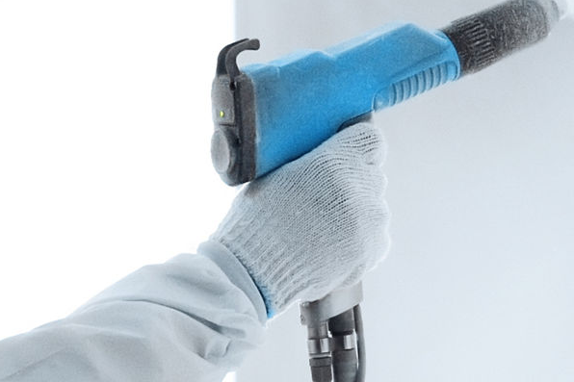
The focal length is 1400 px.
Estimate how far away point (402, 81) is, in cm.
92.1
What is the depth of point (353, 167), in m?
0.886
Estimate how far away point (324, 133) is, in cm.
88.9
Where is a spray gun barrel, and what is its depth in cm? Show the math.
Position in the image: (354, 82)
Opposite edges: (211, 138), (561, 5)
Span in pixels = √((561 - 211)² + (138 - 5)²) = 374 px
True span ≈ 23.8 cm
Distance = focal length · true span / span in pixels = 1400 · 23.8 / 374 = 89.1 cm
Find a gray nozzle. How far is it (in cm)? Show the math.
Position in the image: (502, 30)
Opposite edges: (456, 49), (560, 5)
Span in pixels = √((560 - 456)² + (49 - 5)²) = 113 px
True span ≈ 7.8 cm
Distance = focal length · true span / span in pixels = 1400 · 7.8 / 113 = 96.6 cm
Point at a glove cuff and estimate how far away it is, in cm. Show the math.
Position in the image: (260, 256)
Opposite edges: (227, 216), (291, 302)
Span in pixels = √((291 - 227)² + (302 - 216)²) = 107 px
True span ≈ 6.8 cm
Distance = focal length · true span / span in pixels = 1400 · 6.8 / 107 = 89.0 cm
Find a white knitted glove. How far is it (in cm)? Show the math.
Position in the image: (312, 220)
Opposite edges: (253, 280), (383, 141)
Span in pixels = √((383 - 253)² + (280 - 141)²) = 190 px
True span ≈ 12.0 cm
Distance = focal length · true span / span in pixels = 1400 · 12.0 / 190 = 88.4 cm
